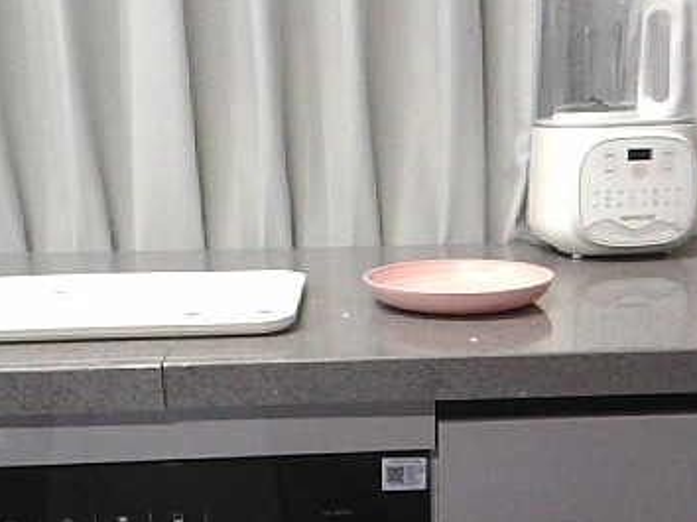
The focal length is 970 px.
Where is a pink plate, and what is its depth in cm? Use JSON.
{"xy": [463, 276], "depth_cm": 108.1}
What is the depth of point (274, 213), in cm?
139.2
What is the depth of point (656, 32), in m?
1.20
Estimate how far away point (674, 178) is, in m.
1.20
